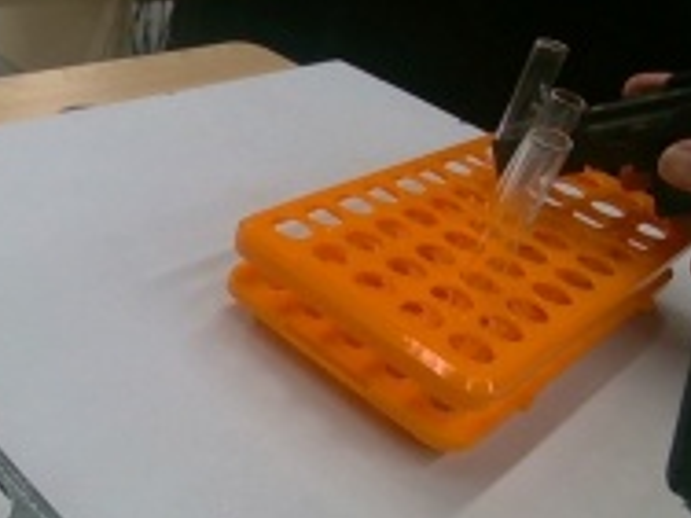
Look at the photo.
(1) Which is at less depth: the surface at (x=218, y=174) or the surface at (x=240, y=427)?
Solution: Should be the surface at (x=240, y=427).
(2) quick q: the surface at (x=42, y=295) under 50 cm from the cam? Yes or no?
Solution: yes
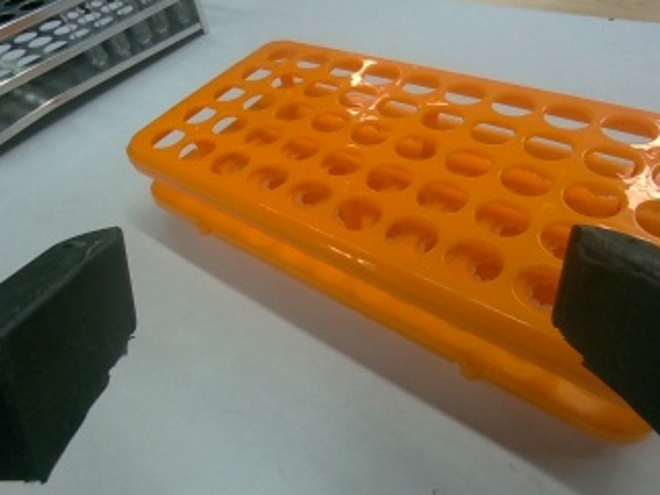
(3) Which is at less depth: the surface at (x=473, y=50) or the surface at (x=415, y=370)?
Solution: Should be the surface at (x=415, y=370).
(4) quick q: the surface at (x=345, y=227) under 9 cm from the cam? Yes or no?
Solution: no
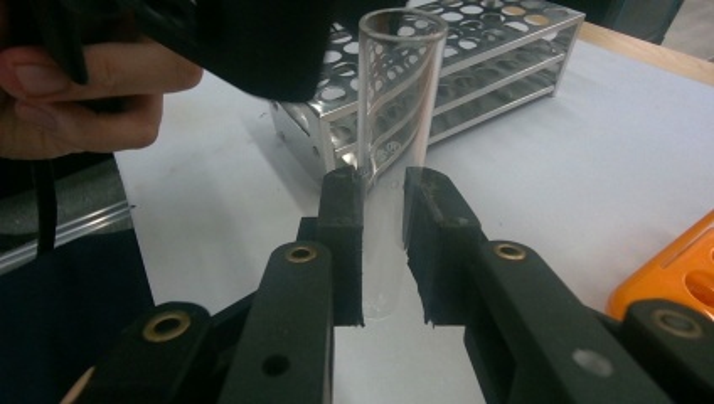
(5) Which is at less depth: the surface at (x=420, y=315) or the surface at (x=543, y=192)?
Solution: Should be the surface at (x=420, y=315).
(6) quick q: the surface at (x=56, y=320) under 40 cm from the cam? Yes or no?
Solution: yes
